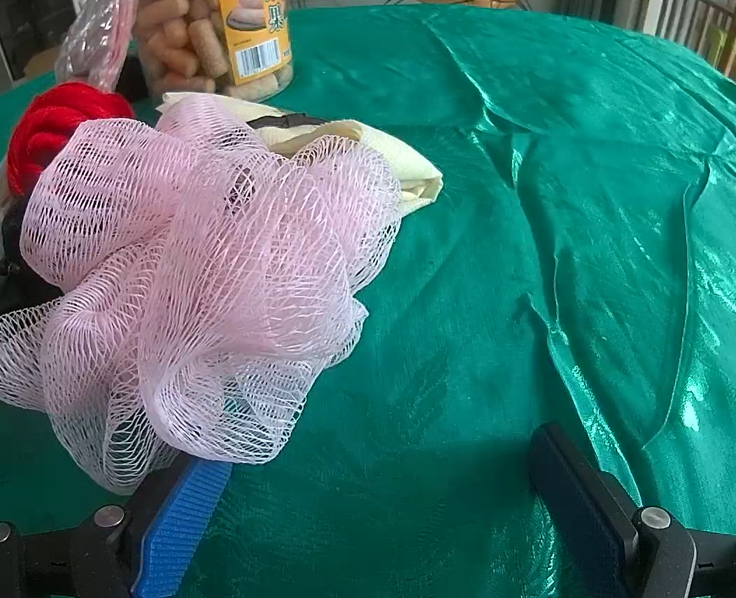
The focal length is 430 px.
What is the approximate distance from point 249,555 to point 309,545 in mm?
17

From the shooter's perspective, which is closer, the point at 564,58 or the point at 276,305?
the point at 276,305

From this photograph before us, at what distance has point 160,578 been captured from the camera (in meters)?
0.06

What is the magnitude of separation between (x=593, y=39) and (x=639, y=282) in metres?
0.40

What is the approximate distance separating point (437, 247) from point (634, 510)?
12.0cm

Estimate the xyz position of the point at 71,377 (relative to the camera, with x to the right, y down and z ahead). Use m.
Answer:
(-0.063, 0.016, 0.075)

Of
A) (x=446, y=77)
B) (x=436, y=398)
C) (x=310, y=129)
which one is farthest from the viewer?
(x=446, y=77)

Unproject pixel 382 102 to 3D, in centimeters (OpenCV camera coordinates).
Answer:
(0.9, -12.3, 25.1)

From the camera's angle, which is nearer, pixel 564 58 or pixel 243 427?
pixel 243 427

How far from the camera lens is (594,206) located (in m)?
0.18

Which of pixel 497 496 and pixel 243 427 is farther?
pixel 497 496

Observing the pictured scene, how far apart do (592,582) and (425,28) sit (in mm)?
447

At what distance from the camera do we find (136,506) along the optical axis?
0.07m

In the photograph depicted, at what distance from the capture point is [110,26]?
0.16 metres

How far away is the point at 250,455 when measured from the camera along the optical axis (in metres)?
0.09

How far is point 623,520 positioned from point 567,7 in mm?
2911

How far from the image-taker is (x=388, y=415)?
4.88 inches

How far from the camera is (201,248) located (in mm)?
75

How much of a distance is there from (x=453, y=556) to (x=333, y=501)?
0.04 metres

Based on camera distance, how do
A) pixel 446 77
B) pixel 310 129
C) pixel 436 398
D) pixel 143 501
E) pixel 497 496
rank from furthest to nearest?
1. pixel 446 77
2. pixel 310 129
3. pixel 436 398
4. pixel 497 496
5. pixel 143 501

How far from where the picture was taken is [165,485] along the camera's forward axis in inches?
3.11

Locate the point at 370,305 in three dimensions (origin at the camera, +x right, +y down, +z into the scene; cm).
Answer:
(0.1, 0.2, 15.0)

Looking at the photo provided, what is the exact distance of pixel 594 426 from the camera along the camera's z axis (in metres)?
0.12
